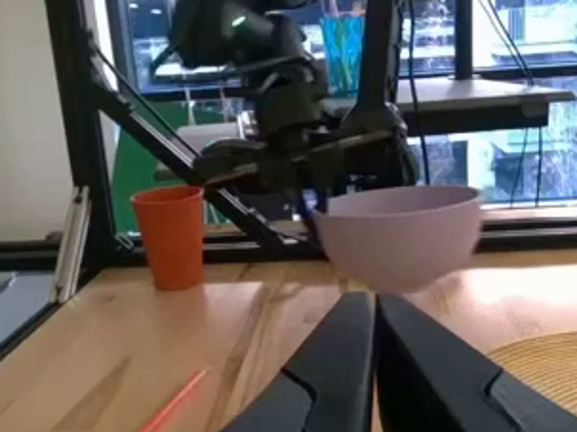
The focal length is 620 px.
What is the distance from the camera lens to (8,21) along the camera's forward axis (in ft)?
9.630

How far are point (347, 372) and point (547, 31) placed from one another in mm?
3646

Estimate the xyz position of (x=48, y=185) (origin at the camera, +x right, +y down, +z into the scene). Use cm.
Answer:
(-118.7, -15.1, 312.9)

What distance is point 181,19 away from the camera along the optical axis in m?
0.486

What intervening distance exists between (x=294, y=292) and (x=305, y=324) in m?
0.080

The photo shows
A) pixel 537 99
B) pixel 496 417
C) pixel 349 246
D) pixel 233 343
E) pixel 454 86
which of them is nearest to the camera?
pixel 496 417

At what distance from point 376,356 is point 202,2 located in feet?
1.439

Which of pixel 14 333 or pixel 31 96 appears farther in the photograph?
pixel 31 96

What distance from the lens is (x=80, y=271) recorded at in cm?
73.5

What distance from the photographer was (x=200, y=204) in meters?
0.687

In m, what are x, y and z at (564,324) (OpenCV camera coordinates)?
(0.243, 0.095, 0.535)

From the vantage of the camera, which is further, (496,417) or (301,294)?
(301,294)

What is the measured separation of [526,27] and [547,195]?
917 millimetres

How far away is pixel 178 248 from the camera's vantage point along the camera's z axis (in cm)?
67.0

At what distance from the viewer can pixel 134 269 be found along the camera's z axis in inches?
29.43

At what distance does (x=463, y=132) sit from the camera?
42.72 inches

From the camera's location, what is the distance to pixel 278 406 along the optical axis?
67 mm

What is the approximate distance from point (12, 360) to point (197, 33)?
32.3 centimetres

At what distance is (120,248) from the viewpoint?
76.2 cm

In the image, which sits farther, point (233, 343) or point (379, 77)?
point (379, 77)

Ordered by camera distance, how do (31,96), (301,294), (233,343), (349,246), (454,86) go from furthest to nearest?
(31,96) → (454,86) → (301,294) → (233,343) → (349,246)

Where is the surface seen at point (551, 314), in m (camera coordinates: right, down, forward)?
(0.239, 0.090, 0.553)

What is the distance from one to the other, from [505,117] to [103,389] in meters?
0.864
